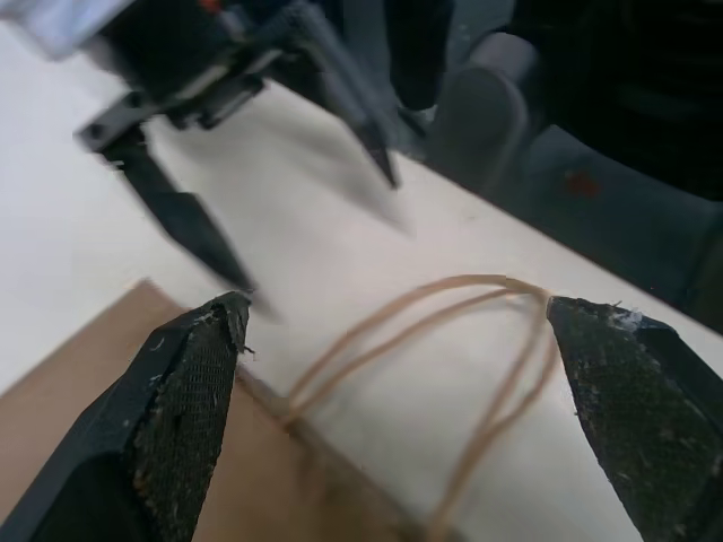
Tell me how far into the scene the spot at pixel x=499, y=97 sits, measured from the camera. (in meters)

0.346 m

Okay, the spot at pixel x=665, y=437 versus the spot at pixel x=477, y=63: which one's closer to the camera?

the spot at pixel x=665, y=437

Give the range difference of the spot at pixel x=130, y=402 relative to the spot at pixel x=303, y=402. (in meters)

-0.126 m

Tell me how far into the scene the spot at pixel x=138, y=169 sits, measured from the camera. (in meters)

0.166 m

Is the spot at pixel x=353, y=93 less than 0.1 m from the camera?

no

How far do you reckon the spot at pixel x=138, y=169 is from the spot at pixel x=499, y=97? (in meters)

0.281 m

